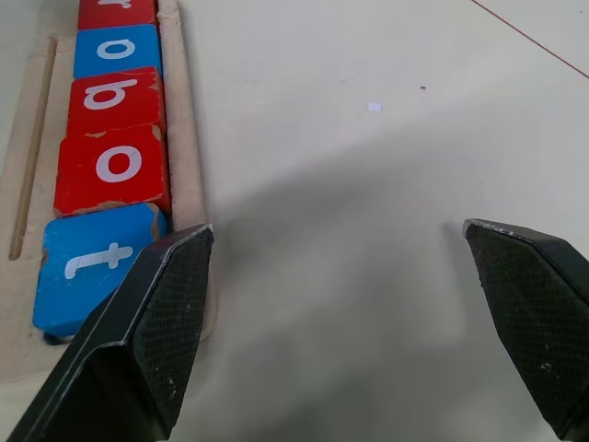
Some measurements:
the point at <351, 157> camera distance ... 13.2 cm
distance from the point at <328, 350> to the point at <64, 99> ... 13.1 cm
the point at <64, 99> camera distance ... 13.6 cm
farthest of the point at <151, 389> and the point at <328, 350> ... the point at <328, 350>
range to the point at <346, 224> ... 11.7 cm
